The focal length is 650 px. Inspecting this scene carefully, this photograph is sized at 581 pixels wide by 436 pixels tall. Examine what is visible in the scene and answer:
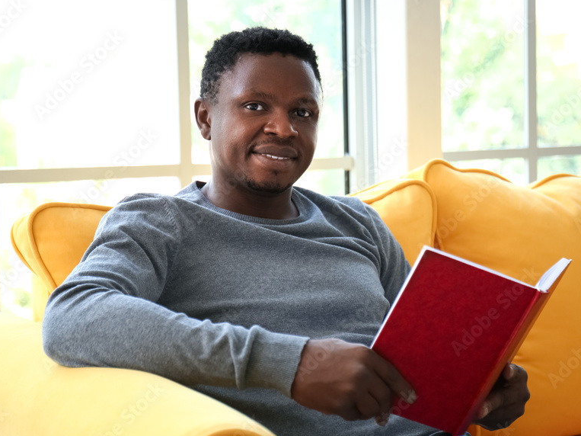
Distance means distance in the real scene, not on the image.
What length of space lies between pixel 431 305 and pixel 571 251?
77 cm

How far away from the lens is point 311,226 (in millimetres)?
1202

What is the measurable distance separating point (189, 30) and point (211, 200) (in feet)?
2.58

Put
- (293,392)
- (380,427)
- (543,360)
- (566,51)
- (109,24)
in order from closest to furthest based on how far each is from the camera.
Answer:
(293,392)
(380,427)
(543,360)
(109,24)
(566,51)

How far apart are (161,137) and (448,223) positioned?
2.79 feet

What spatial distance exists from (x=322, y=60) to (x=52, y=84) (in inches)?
32.1

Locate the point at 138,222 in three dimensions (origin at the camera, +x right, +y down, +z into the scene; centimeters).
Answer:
(-24, 1, 100)

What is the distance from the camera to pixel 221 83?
1.22m

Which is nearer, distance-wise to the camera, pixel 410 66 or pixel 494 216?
pixel 494 216

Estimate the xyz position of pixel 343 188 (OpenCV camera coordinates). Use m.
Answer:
(0.17, -0.09, 2.08)

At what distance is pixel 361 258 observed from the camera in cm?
121

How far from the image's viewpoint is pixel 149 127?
1.82 meters

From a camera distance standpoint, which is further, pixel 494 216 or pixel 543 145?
pixel 543 145

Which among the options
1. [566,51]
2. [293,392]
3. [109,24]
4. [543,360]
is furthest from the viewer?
[566,51]

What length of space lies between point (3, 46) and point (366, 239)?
3.53 ft

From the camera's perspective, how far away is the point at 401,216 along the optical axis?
1404 millimetres

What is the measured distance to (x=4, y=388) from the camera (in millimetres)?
926

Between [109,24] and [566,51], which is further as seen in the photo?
[566,51]

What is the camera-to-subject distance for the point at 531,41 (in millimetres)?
2234

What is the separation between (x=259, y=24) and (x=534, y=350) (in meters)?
1.18

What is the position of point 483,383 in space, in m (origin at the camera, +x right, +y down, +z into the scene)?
(0.26, 0.22, 0.87)

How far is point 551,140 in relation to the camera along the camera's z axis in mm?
2351

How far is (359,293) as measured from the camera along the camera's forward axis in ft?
3.73
